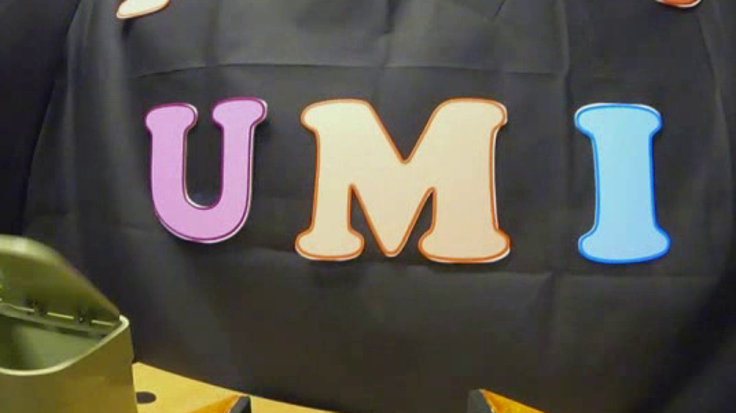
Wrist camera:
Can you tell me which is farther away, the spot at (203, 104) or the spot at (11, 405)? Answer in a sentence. The spot at (203, 104) is more distant.
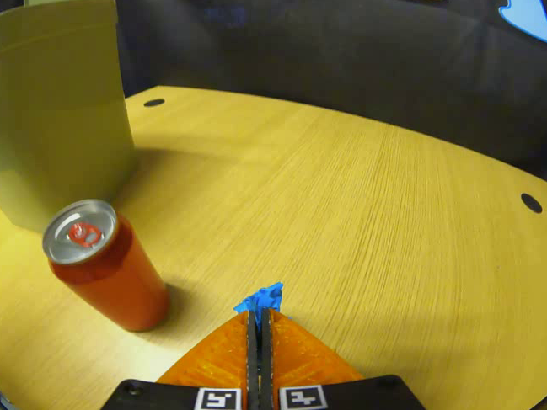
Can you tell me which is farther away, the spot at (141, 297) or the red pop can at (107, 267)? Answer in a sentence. The spot at (141, 297) is more distant.
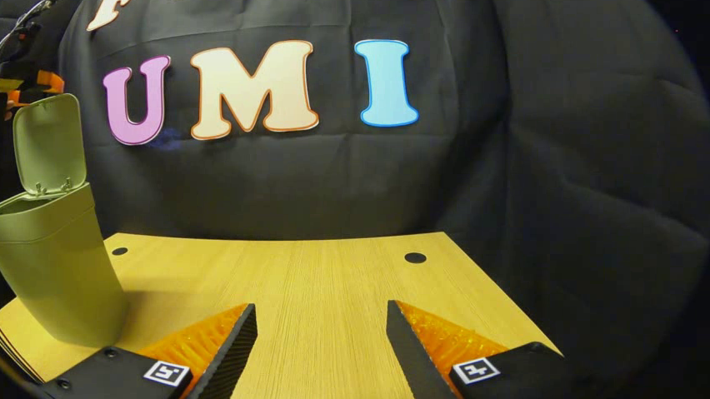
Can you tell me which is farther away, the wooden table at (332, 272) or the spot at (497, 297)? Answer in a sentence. The wooden table at (332, 272) is more distant.
